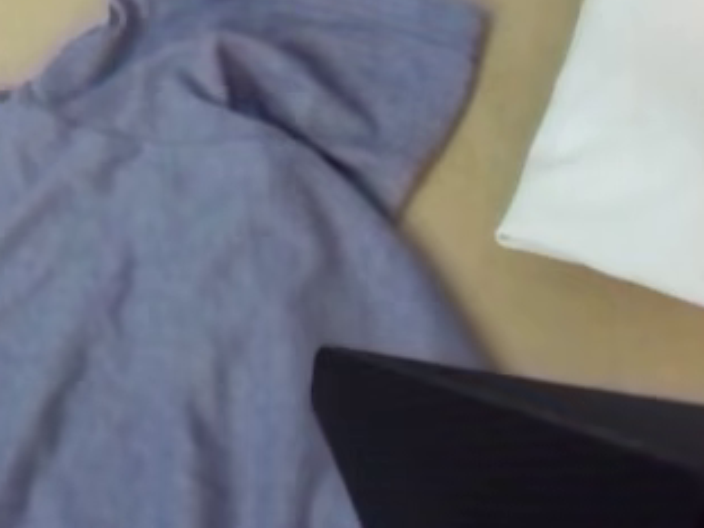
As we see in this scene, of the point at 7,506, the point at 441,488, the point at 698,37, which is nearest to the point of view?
the point at 441,488

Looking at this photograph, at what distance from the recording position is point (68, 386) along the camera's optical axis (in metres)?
0.31

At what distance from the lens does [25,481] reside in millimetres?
293

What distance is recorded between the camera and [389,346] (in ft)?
1.01

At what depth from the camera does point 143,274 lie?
0.32 m

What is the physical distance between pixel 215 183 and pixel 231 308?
53 mm

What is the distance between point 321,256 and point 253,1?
0.402ft

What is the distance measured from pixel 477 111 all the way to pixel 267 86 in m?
0.09

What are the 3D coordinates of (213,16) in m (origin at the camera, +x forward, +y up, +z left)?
(0.340, 0.113, 0.061)

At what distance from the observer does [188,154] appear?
12.85 inches

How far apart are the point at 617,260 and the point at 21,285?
0.792 feet

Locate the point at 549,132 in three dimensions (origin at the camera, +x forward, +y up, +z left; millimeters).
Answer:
(270, 44, -73)

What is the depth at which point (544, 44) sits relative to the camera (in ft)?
1.09

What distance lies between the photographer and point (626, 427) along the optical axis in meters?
0.07

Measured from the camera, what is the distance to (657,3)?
25.7 centimetres

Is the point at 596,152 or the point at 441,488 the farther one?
the point at 596,152

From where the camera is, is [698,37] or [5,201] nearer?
[698,37]

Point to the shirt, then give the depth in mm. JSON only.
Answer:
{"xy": [34, 262], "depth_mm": 317}
